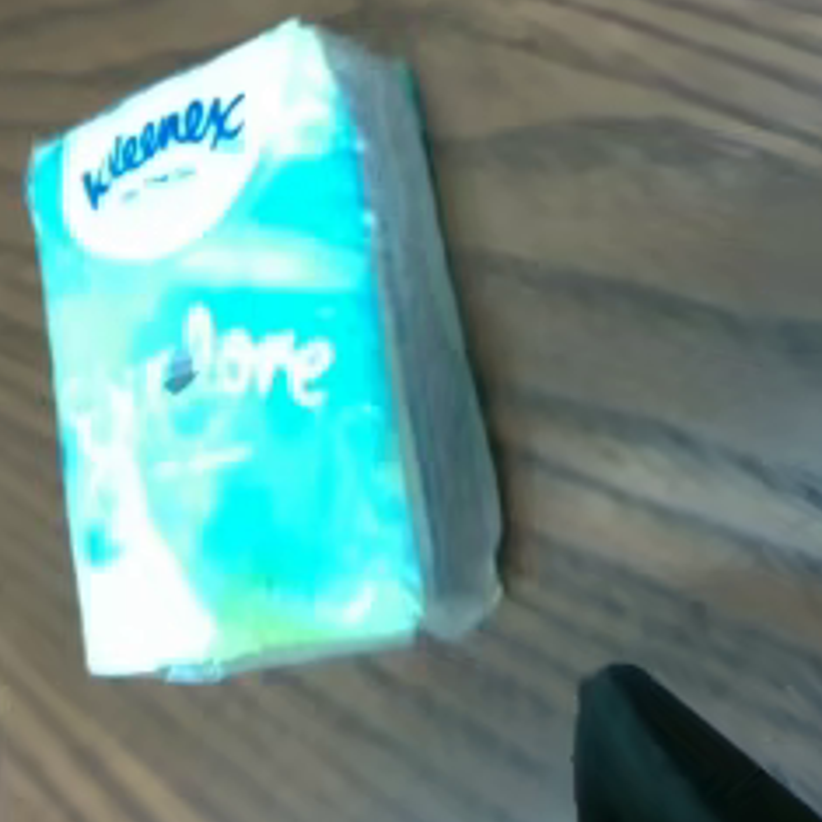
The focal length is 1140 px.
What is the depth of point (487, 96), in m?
0.15
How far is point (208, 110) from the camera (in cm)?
14.3
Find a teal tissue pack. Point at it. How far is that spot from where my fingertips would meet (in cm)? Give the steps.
Where the fingertips would meet: pixel (302, 719), depth ≈ 9.5 cm
Teal tissue pack: pixel (271, 428), depth ≈ 13.1 cm
Ahead = object depth - fingertip depth = 13.1 - 9.5 = 3.6 cm
Right of the fingertips ≈ -0.4 cm
Down from the fingertips ≈ -2.0 cm
Total distance = √(ahead² + right² + down²) = √(3.6² + (-0.4)² + (-2.0)²) = 4.1 cm
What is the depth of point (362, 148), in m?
0.14
